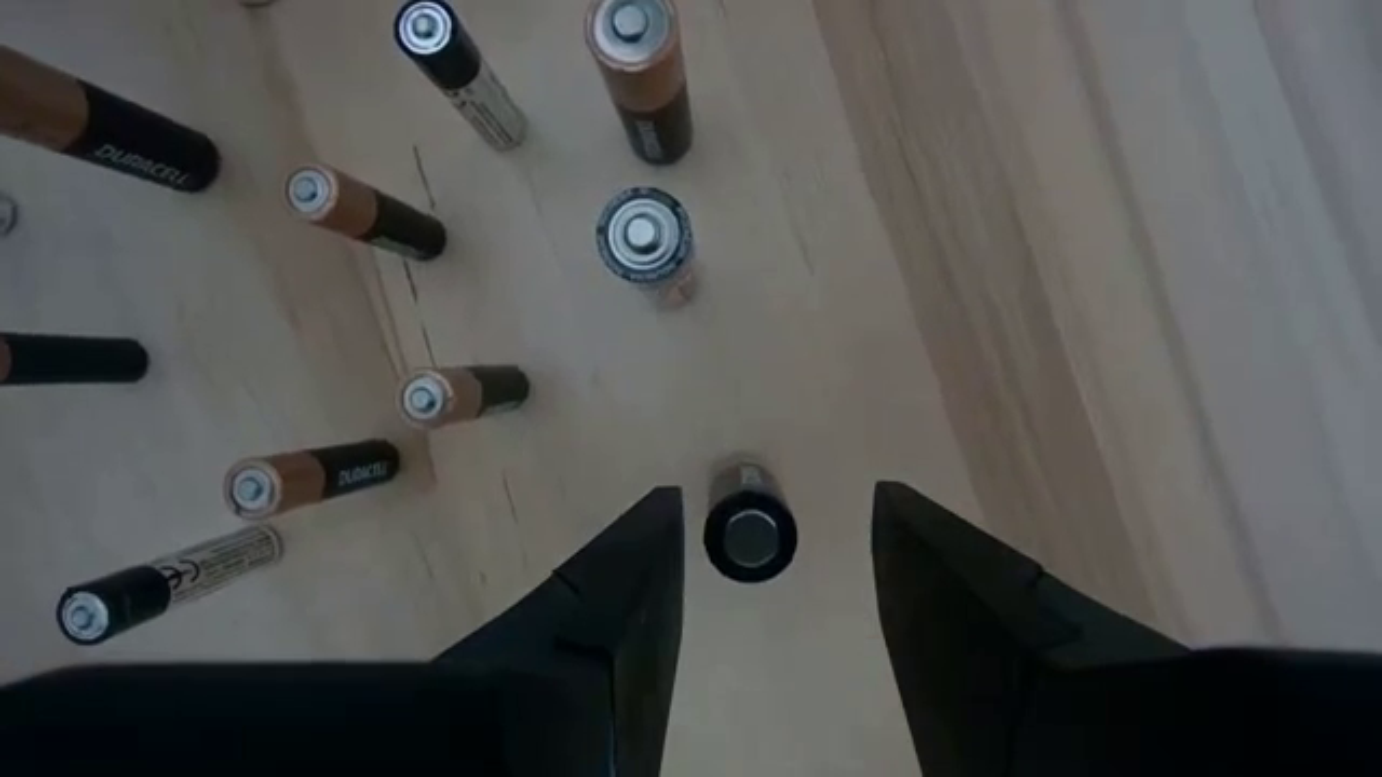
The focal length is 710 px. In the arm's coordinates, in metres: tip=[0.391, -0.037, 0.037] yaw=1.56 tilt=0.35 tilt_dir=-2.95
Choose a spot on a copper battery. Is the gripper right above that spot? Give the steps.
Copper battery: at (333, 201)
Where the gripper would land: (763, 513)
Offset right in the image ~ -0.069 m
Offset up in the image ~ 0.048 m
Image right, in the arm's axes = (cos(yaw), sin(yaw)) = (cos(1.56), sin(1.56)) = (0.011, 1.000)
Image up, in the arm's axes = (-sin(yaw), cos(yaw)) = (-1.000, 0.011)
Move = offset right * image right + offset up * image up = -0.069 * (0.011, 1.000) + 0.048 * (-1.000, 0.011) = (-0.049, -0.068) m
New position = tip + move = (0.391, -0.037) + (-0.049, -0.068) = (0.342, -0.105) m
Distance to move = sqrt((-0.049)**2 + (-0.068)**2) = 0.084 m
Lined up (within 0.02 m)? 0.084 >= 0.02, so no
